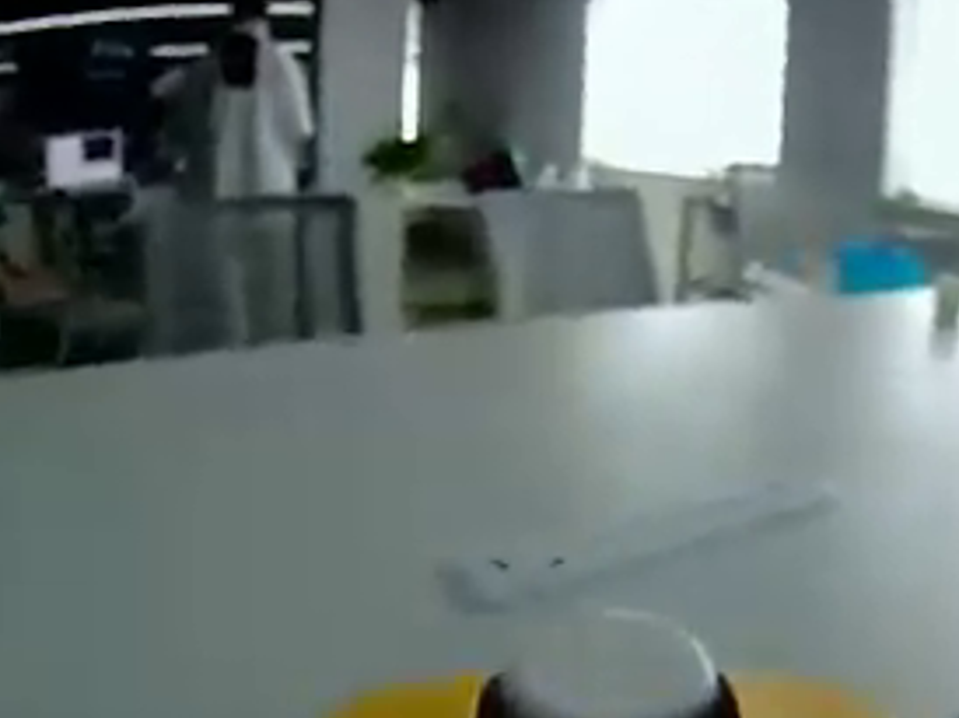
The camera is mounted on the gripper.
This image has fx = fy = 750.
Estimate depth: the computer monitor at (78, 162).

249.3 cm.

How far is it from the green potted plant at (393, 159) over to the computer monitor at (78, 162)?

151.1 cm.

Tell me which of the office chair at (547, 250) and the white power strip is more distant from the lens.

The office chair.

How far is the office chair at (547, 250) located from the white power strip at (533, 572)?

123.7 cm.

